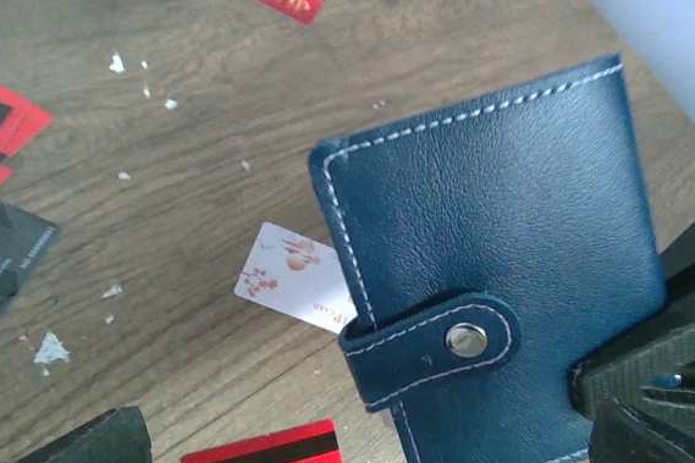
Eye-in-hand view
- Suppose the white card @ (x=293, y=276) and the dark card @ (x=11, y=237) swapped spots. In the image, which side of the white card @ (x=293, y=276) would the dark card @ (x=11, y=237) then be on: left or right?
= right
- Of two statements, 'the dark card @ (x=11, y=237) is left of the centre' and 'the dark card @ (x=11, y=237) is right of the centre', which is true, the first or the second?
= the first
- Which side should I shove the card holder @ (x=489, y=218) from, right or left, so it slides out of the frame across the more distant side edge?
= right
